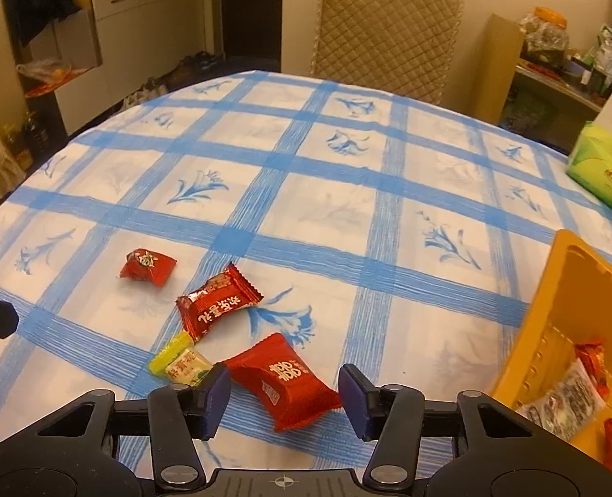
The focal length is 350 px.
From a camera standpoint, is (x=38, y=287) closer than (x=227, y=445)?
No

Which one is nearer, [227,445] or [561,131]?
[227,445]

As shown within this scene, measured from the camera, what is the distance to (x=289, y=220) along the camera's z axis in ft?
0.959

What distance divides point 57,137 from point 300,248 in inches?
83.54

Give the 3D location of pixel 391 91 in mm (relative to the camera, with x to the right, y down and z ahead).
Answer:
(275, -503, 1045)

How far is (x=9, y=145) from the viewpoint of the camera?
1.450m

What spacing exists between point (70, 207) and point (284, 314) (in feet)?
0.790

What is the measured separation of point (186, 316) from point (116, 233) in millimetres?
117

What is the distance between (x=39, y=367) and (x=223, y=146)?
0.922 ft

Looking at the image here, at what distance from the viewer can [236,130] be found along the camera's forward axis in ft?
1.301

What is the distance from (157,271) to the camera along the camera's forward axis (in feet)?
0.761

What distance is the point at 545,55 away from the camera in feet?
2.576

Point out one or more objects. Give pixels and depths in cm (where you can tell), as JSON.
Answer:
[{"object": "tissue box", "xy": [605, 170]}, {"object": "orange bin", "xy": [572, 299], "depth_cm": 21.8}, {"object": "red packet", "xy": [284, 380], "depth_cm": 16.8}, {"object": "round tabletop", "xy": [380, 222], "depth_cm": 29.8}]

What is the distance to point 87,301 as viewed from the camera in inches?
8.79

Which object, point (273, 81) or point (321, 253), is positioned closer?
point (321, 253)

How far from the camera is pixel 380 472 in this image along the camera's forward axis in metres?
0.055

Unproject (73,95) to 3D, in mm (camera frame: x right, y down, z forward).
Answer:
(-1309, -926, 1609)

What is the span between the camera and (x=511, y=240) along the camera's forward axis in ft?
0.988
